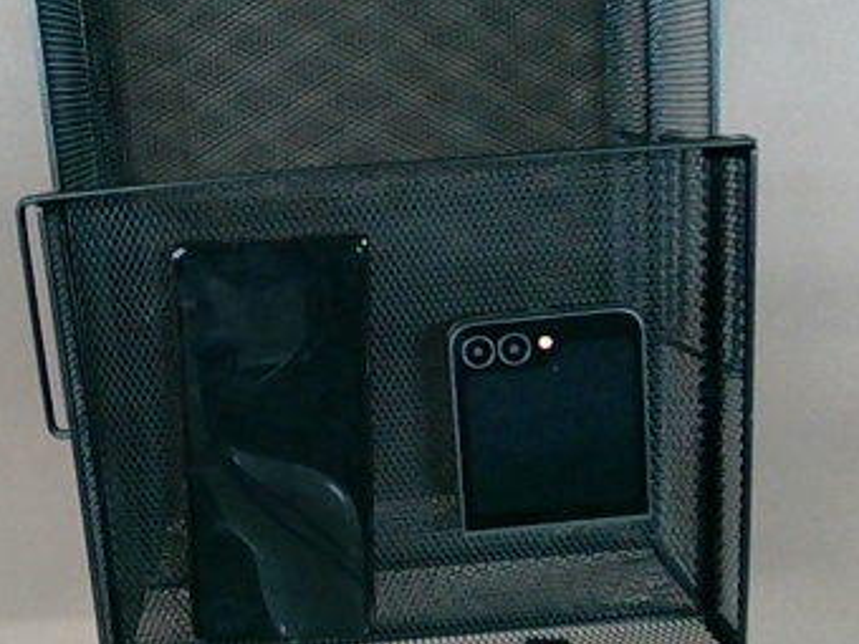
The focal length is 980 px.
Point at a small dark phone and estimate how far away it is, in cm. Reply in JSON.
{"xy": [269, 309], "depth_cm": 35.0}
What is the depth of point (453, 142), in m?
0.48
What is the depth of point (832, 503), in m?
0.52
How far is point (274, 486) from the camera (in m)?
0.36
